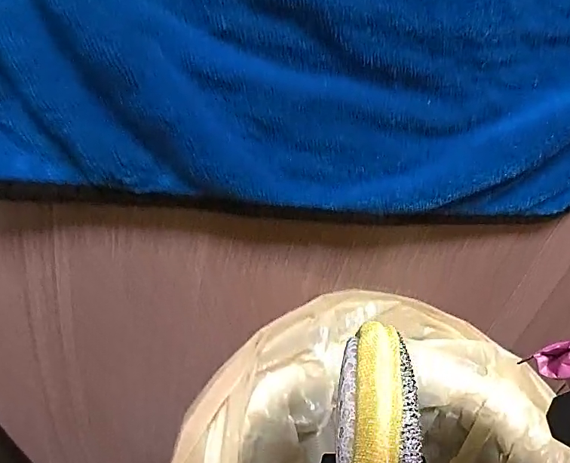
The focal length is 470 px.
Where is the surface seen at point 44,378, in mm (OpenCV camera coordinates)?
(-133, 69, 218)

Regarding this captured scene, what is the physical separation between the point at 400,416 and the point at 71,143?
143mm

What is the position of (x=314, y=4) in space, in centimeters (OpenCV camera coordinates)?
(0.7, -8.3, 15.3)

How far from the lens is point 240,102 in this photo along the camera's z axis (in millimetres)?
168

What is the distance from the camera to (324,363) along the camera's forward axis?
0.23 metres

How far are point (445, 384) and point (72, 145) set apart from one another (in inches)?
9.36

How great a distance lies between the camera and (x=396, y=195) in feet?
0.70

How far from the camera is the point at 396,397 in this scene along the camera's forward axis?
0.08 m

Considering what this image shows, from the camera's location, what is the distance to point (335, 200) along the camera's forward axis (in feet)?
0.68

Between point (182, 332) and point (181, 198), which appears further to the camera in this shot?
point (182, 332)

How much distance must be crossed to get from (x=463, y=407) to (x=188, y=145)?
217 mm

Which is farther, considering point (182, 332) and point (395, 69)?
point (182, 332)

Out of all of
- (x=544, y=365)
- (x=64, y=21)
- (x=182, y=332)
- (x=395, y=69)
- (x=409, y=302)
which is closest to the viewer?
(x=64, y=21)

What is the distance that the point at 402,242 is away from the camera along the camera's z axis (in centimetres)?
24.7

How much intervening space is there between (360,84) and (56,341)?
0.18m

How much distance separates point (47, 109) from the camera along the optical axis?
5.67 inches

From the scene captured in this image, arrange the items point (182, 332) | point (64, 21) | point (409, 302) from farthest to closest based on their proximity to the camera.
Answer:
point (409, 302) → point (182, 332) → point (64, 21)

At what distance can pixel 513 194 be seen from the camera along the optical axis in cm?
23.5

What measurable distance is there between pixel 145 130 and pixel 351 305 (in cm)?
14.7

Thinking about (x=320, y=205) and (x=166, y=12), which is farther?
(x=320, y=205)

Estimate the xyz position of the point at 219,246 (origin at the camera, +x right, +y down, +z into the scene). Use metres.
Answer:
(-0.030, 0.006, 0.213)

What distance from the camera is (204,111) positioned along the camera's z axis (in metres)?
0.17

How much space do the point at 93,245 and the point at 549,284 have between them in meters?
0.31
